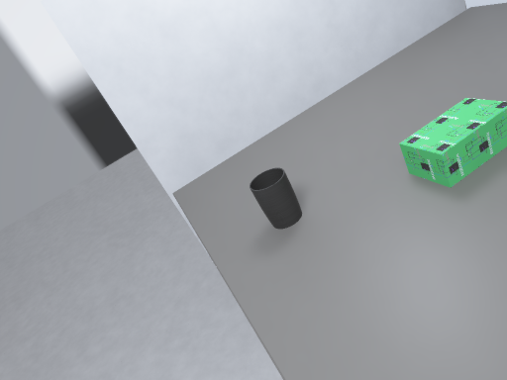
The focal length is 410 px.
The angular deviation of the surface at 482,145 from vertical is 0°.
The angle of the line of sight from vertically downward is 64°.
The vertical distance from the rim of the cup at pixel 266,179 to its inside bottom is 7.1 cm.
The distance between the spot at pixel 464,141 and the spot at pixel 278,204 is 24.8 cm.
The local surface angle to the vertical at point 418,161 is 0°.
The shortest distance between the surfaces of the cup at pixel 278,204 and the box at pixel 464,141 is 15.8 cm.
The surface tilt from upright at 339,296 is 90°.
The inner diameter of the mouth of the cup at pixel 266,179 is 5.2 cm.
